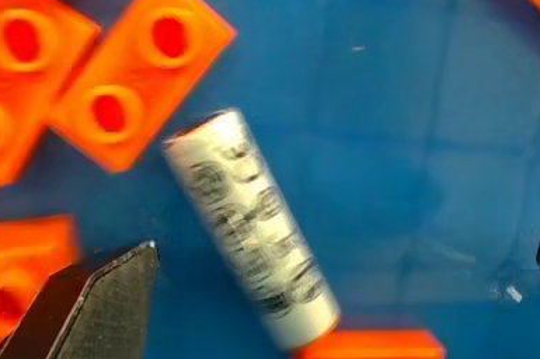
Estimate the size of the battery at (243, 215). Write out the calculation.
Physical size ~ 4.9 cm
Edges: (198, 125), (308, 342)
Apparent size = sqrt((308 - 198)**2 + (342 - 125)**2) = 243 px
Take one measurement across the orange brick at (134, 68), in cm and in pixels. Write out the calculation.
Physical size ~ 1.6 cm
Edges: (103, 43), (178, 104)
Apparent size = sqrt((178 - 103)**2 + (104 - 43)**2) = 97 px
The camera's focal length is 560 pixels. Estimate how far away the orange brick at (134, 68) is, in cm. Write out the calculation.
Distance from the camera = focal length * physical size / apparent size = 560 * 1.6 / 97 = 9.2 cm
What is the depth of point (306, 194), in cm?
11.7
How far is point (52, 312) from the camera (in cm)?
7.0
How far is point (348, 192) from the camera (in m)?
0.119
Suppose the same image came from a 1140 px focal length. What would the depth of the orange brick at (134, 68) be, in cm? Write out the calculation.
Distance from the camera = focal length * physical size / apparent size = 1140 * 1.6 / 97 = 18.8 cm
